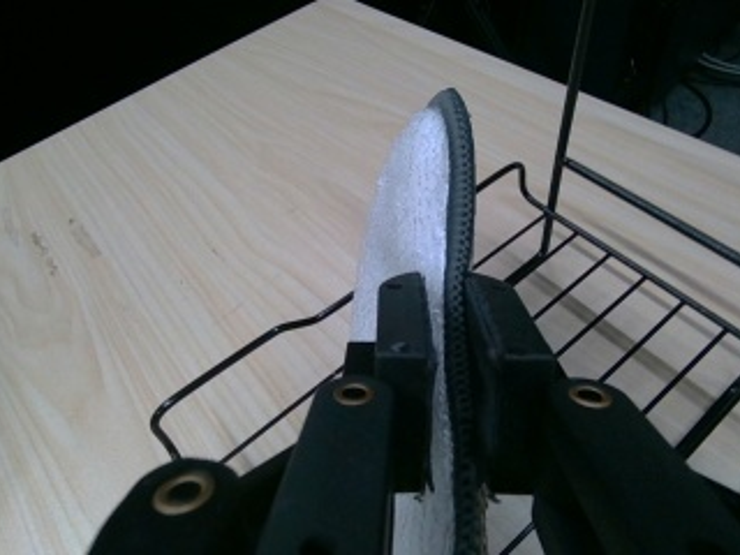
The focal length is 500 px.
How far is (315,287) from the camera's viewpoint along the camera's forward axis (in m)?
0.272

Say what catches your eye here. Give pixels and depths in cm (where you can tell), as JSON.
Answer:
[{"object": "wire rack", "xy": [618, 287]}, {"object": "insole", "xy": [412, 183], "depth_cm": 14.7}]

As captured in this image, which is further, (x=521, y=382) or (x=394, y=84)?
(x=394, y=84)

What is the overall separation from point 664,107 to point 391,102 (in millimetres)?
1220

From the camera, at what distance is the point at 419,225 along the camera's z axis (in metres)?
0.132

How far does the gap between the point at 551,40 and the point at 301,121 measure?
981 mm

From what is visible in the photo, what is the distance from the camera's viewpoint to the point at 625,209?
270 millimetres

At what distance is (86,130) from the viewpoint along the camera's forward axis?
1.336 feet

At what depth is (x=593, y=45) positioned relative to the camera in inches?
41.63

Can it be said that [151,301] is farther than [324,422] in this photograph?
Yes

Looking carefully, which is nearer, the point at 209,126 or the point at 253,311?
the point at 253,311

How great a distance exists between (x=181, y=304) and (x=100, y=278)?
0.062 m

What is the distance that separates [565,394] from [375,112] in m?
0.320

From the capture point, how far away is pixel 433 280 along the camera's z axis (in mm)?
111

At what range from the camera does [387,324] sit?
0.087 meters

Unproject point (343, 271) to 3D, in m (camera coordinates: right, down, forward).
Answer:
(-0.014, -0.003, 0.276)

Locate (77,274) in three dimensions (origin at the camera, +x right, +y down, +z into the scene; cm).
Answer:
(-17.6, -0.2, 30.9)

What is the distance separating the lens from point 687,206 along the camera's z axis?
0.868ft
